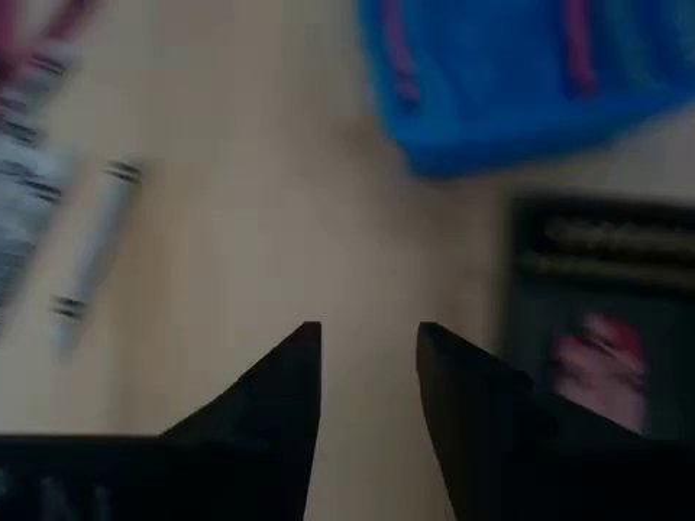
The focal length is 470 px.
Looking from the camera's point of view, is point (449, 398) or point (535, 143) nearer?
point (449, 398)

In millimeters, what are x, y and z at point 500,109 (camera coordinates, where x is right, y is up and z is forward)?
(64, 64, 199)

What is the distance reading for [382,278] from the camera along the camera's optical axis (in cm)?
18.7

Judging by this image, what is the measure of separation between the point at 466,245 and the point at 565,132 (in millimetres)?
54

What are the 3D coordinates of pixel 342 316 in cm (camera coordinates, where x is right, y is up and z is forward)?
(-0.2, -2.2, 18.4)

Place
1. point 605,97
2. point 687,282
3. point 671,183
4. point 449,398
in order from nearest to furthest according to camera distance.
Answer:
point 449,398, point 605,97, point 687,282, point 671,183

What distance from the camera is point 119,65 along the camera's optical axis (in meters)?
0.22

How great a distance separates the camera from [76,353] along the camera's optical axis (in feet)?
0.61

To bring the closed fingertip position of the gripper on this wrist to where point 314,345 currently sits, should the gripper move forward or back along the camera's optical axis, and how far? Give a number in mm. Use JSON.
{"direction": "back", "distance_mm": 18}

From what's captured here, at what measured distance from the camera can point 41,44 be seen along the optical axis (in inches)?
8.59

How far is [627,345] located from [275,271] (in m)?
0.14

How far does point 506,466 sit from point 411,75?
0.577 ft

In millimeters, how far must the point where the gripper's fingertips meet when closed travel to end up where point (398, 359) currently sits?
73

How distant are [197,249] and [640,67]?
18.5 centimetres

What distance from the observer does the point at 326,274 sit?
18.8 centimetres

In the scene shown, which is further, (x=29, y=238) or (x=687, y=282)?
(x=29, y=238)

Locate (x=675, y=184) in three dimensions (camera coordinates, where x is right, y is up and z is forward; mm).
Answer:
(129, 30, 189)

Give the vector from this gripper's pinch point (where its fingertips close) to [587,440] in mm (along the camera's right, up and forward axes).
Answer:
(23, -2, -52)

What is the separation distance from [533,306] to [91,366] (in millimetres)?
175

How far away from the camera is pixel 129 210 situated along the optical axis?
0.654 ft

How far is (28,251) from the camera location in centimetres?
19.5

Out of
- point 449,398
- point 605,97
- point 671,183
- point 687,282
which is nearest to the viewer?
point 449,398

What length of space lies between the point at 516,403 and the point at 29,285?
0.668 ft

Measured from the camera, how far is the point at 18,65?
0.703ft

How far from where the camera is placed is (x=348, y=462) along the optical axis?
0.562 ft

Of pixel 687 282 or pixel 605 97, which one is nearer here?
pixel 605 97

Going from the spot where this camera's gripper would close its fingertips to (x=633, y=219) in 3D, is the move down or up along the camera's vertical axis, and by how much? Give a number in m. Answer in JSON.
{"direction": "up", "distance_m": 0.032}
